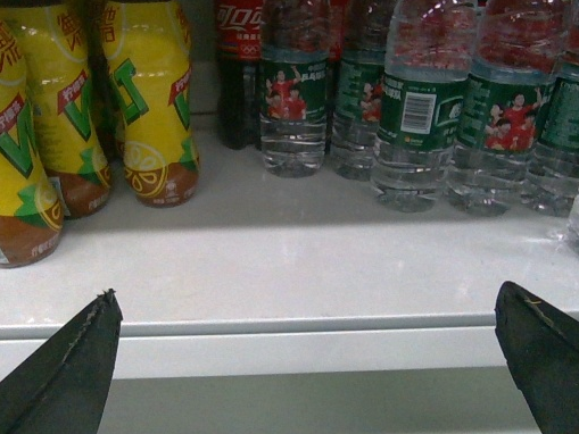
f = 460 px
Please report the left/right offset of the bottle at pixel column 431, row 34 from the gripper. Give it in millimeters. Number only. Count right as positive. 111
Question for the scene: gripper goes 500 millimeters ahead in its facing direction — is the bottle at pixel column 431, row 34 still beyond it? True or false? false
